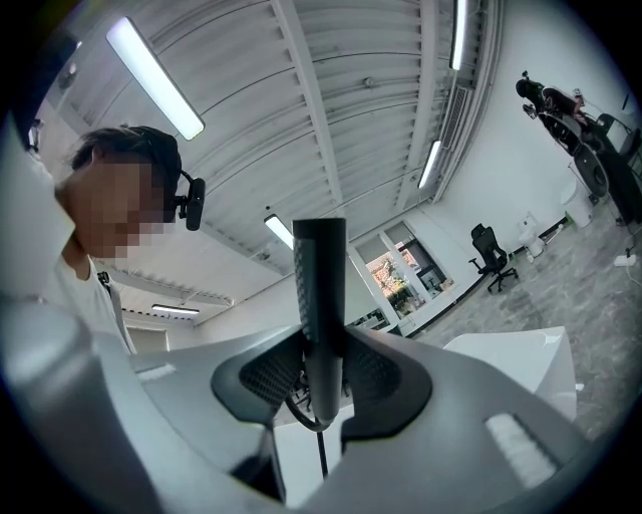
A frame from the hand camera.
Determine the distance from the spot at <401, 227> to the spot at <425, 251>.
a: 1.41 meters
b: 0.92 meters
b
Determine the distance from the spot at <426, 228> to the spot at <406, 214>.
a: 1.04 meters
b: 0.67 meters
b
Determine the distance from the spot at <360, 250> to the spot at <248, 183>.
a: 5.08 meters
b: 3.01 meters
b
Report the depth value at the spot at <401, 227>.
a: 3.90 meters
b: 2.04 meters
a
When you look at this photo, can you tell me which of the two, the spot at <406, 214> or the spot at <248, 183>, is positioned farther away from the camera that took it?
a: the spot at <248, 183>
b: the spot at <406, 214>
b
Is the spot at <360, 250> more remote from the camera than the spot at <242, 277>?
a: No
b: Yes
b
